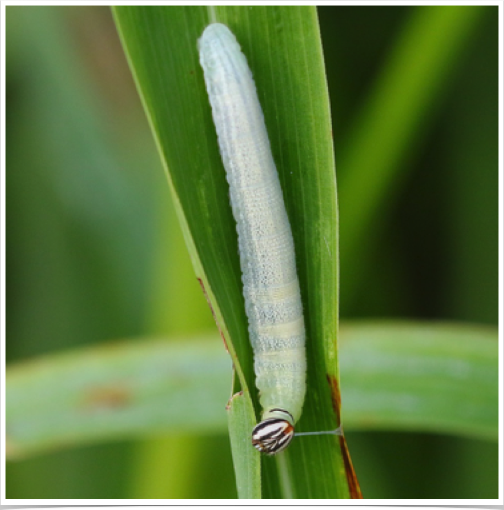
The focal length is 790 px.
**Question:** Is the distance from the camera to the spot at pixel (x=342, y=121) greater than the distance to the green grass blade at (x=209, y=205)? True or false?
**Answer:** True

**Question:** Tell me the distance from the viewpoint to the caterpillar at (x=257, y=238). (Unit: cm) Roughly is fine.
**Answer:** About 7 centimetres.

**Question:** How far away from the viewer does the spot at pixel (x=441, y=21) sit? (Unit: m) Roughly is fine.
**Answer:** Roughly 0.09 metres from the viewpoint.

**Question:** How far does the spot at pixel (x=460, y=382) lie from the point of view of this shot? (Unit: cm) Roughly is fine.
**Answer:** It's 8 centimetres away.

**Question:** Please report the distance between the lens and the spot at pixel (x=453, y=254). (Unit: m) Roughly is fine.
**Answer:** Depth: 0.10 metres.

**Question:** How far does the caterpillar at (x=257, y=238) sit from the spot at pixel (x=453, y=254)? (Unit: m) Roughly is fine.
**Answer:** approx 0.04 metres

